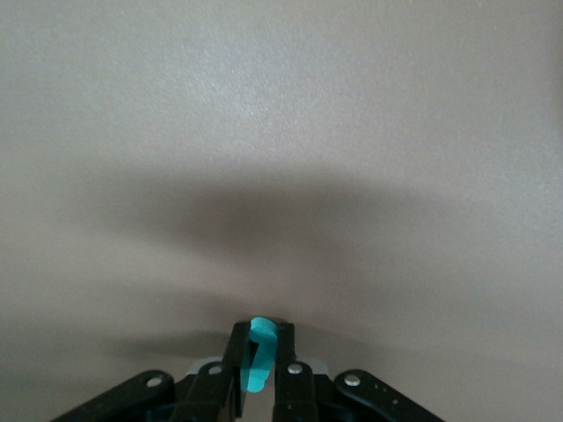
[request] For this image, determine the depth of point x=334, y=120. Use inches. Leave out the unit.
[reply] 5.6
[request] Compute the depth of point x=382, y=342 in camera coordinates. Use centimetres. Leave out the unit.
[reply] 16.3
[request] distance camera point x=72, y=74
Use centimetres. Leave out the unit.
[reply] 13.5
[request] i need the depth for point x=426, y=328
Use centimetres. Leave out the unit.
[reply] 16.3
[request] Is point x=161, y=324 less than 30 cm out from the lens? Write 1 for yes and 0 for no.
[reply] 1
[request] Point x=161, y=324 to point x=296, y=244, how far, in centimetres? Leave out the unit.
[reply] 7.2
